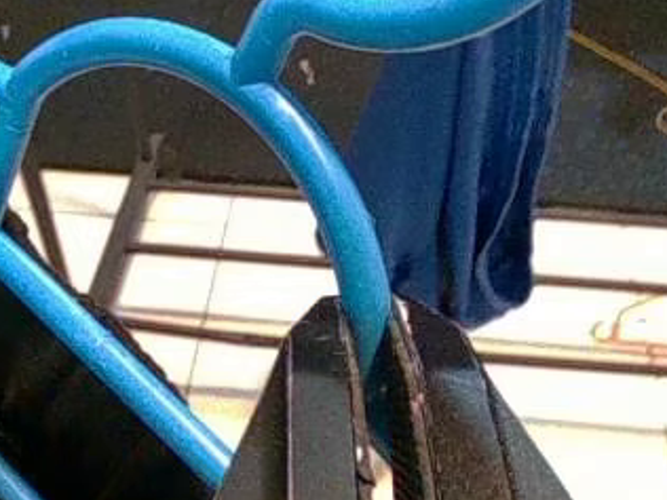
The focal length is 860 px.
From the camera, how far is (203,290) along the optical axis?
3.589ft

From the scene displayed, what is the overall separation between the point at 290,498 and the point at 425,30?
0.155ft

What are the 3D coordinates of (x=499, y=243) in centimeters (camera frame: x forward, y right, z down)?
(70.7, 13.5, -0.6)

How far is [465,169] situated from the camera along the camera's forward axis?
62.0 centimetres

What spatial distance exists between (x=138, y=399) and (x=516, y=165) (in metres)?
0.55

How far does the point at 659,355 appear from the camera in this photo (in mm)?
1050

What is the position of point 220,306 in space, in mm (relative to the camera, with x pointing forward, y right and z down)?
(1079, -144, 71)

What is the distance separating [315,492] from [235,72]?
4.7 cm

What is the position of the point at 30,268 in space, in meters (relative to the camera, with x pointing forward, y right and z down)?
(0.128, -0.046, 0.003)

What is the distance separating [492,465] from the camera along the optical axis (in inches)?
3.13

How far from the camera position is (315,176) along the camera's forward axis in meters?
0.10

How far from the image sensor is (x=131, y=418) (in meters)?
0.14

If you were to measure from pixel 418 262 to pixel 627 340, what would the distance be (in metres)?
0.48

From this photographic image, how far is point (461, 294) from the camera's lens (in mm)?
701

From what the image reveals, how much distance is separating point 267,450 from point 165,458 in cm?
4.8

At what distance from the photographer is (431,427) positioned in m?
0.08

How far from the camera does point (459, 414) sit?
3.34 inches
